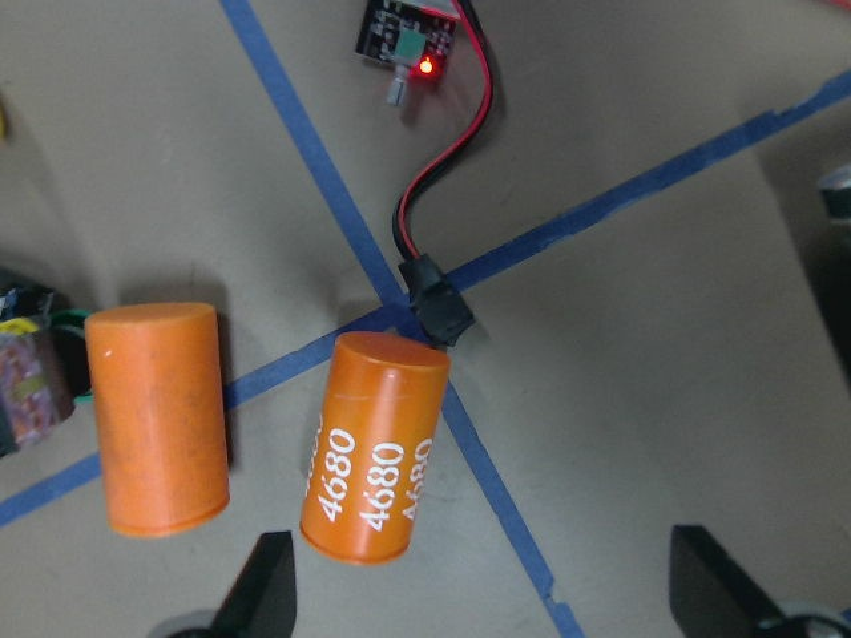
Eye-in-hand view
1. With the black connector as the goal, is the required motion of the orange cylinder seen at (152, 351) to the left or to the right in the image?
right
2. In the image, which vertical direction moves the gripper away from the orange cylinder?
down
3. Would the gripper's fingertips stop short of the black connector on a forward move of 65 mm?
yes
